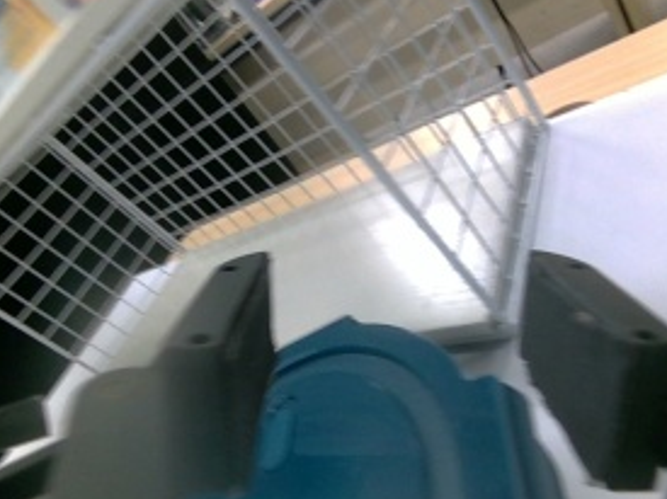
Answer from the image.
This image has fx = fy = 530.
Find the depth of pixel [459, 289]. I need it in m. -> 0.248 m
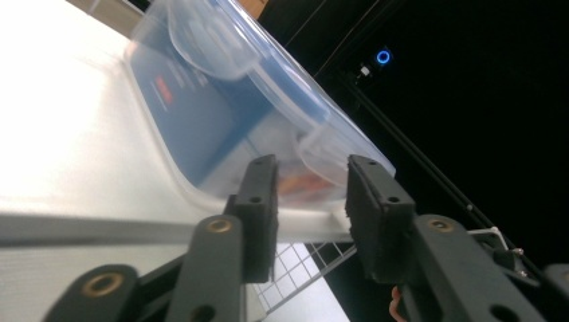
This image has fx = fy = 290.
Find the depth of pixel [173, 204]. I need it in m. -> 0.093 m
